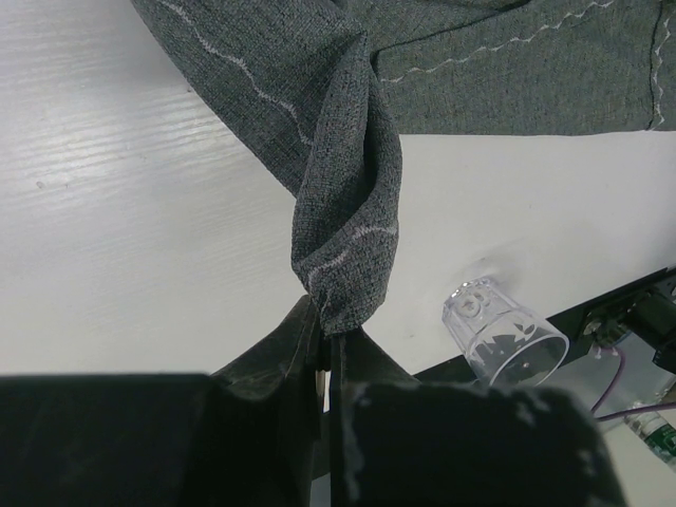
Between the spot at pixel column 227, row 154 and the spot at pixel column 279, row 146, the greater distance from the camera belongs to the spot at pixel column 227, row 154.
Of the two, the spot at pixel column 161, row 152 and the spot at pixel column 287, row 73, the one nearest the camera is the spot at pixel column 287, row 73.
From the viewpoint of this photo, the spot at pixel column 295, row 111 is 6.0 inches away.
The spot at pixel column 475, row 216 has a depth from the camera of 13.8 inches.
The spot at pixel column 200, row 136 appears at a camera distance of 9.0 inches.
distance from the spot at pixel column 227, row 154 to the spot at pixel column 161, row 152 is roughly 1.4 inches
